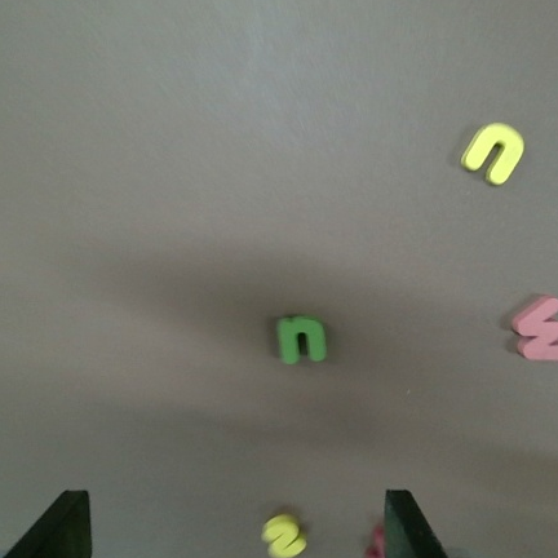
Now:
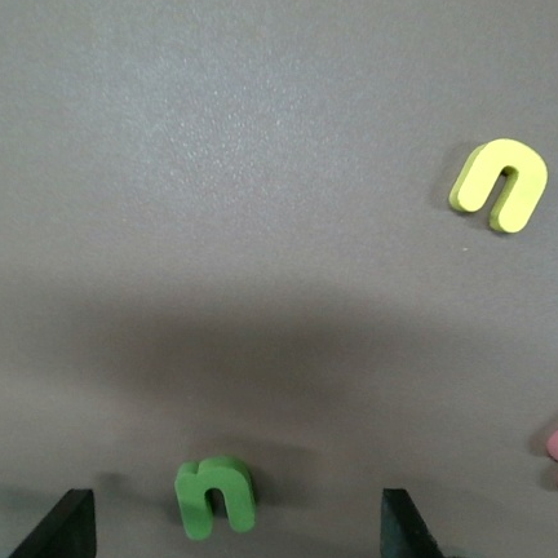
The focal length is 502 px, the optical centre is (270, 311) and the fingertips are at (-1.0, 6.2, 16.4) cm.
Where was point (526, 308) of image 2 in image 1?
[505, 233]
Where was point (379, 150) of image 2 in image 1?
[419, 128]
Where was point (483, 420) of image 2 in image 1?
[472, 304]
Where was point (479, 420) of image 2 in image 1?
[469, 304]
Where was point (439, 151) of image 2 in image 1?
[457, 129]
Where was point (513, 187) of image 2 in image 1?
[501, 155]
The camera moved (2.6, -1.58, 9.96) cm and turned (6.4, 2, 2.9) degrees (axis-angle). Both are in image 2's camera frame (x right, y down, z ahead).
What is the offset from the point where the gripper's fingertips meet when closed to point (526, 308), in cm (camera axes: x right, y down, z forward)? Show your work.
In image 1: (505, 233)
Lens distortion: small
Without the rotation = (505, 233) rotated by (-6.4, -2, -2.9) degrees = (479, 279)
Disparity in x = 479 - 526 = -47 px
Pixels from centre = 479 - 270 = 209 px
Depth = (focal length * move right - pixels from centre * move ahead) / disparity = (502 * 2.6 - 209 * 9.96) / (-47) = (1305.2 - 2081.64) / (-47) = -776.44 / (-47) = 16.5 cm
Right of the camera = (x - centre x) * depth / focal length = (526 - 270) * 16.5 / 502 = 8.4 cm
Down from the camera = (y - centre y) * depth / focal length = (308 - 311) * 16.5 / 502 = -0.1 cm
From the fingertips = (right, down, depth) - fingertips = (8.4, -0.1, 16.5) - (-1.0, 6.2, 16.4) = (9.4, -6.3, 0.1) cm
Would closing now pinch that exact spot? no
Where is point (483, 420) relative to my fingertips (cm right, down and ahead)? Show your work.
In image 1: (472, 304)
Lens distortion: small
Without the rotation = (472, 304) rotated by (-6.4, -2, -2.9) degrees = (453, 350)
Disparity in y = 350 - 420 = -70 px
Pixels from centre = 350 - 311 = 39 px
Depth = (focal length * move down - pixels from centre * move ahead) / disparity = (502 * (-1.58) - 39 * 9.96) / (-70) = (-793.16 - 388.44) / (-70) = -1181.6 / (-70) = 16.9 cm
Right of the camera = (x - centre x) * depth / focal length = (483 - 270) * 16.9 / 502 = 7.2 cm
Down from the camera = (y - centre y) * depth / focal length = (420 - 311) * 16.9 / 502 = 3.7 cm
From the fingertips = (right, down, depth) - fingertips = (7.2, 3.7, 16.9) - (-1.0, 6.2, 16.4) = (8.2, -2.5, 0.5) cm
Would closing now pinch that exact spot? no
